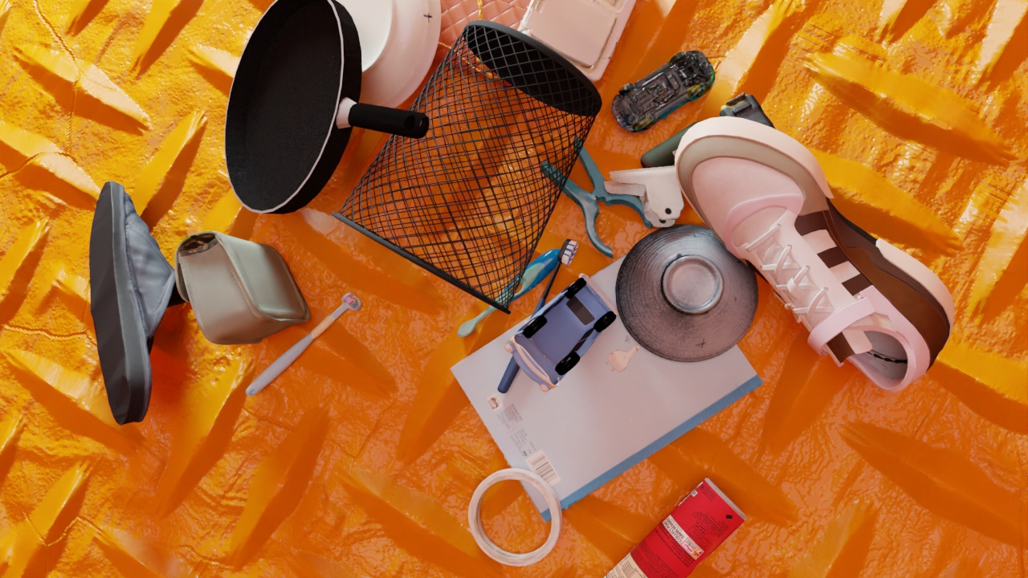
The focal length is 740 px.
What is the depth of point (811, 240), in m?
0.582
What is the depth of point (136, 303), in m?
0.739
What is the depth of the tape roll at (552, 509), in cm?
71.9
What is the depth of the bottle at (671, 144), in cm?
73.1
